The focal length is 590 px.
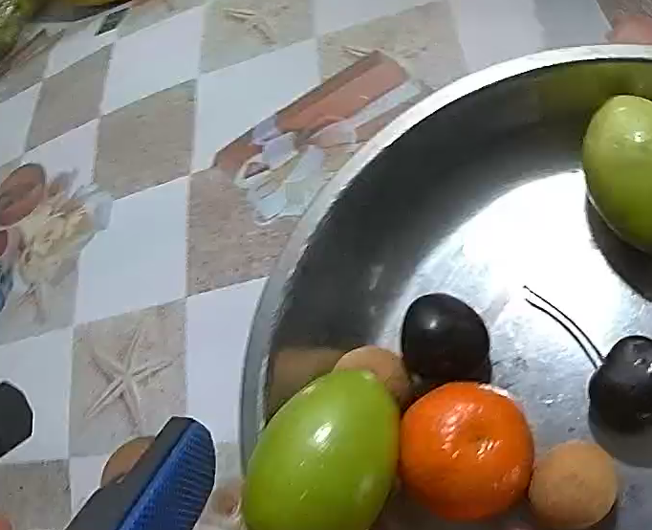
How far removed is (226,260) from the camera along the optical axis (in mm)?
243

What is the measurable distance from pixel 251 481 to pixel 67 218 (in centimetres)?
20.8

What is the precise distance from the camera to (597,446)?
0.486ft

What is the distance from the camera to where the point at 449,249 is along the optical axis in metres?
0.207

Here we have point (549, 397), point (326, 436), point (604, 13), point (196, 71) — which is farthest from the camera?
point (196, 71)

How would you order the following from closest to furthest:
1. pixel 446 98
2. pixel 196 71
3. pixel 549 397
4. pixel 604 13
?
pixel 549 397, pixel 446 98, pixel 604 13, pixel 196 71

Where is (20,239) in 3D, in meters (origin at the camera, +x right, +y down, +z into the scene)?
(-0.177, -0.014, 0.304)

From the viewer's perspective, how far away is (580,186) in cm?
19.8

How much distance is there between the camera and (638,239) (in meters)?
0.165

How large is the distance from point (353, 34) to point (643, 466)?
22.6 centimetres

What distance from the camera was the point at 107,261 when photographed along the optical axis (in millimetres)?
269

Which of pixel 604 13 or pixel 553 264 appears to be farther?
pixel 604 13

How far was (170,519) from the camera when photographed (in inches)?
3.74

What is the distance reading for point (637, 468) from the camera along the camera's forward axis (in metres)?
0.155

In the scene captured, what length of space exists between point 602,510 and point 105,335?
0.212m

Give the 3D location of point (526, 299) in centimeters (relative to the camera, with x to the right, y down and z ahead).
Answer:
(6.7, 1.2, 19.0)

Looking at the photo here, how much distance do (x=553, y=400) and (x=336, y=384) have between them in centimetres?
7.3

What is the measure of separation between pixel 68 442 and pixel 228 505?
89 millimetres

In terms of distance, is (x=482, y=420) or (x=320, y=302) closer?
(x=482, y=420)

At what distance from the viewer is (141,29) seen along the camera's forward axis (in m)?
0.338

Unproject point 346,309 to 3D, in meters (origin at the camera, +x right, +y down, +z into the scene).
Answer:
(0.007, 0.015, 0.199)

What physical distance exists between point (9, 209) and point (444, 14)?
0.270 meters

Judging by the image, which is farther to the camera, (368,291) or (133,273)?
(133,273)
